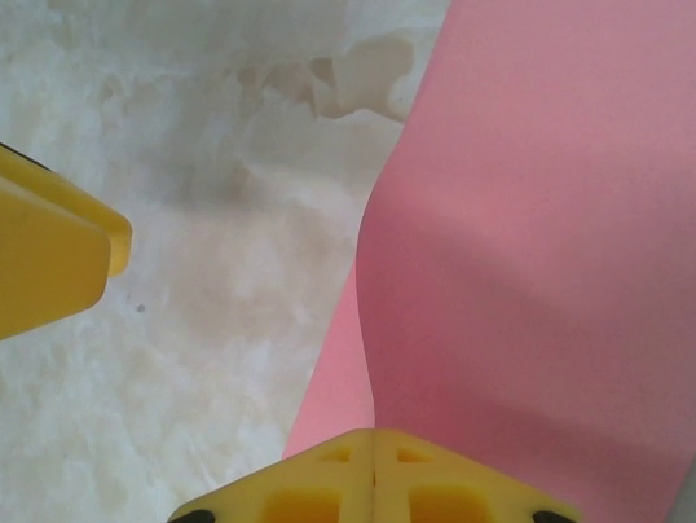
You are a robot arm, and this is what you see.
Query: Work out how far point [108, 426] is from point [591, 381].
a. 132mm b. 190mm c. 92mm d. 64mm
Result: b
Query: how about point [591, 381], is it farther than 200mm from the camera
a. Yes b. No
Result: b
Query: Camera distance of point [353, 126]?
a. 319mm b. 226mm c. 160mm d. 113mm
Result: c
Query: closer to camera: point [120, 275] or point [633, 455]?
a. point [120, 275] b. point [633, 455]
Result: b
